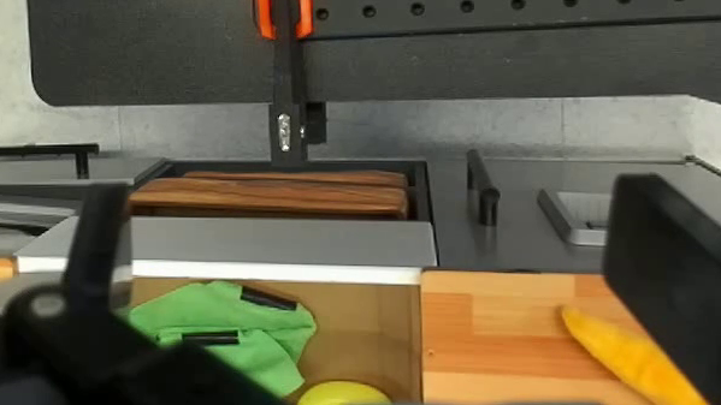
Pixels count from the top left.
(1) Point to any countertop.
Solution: [501, 343]
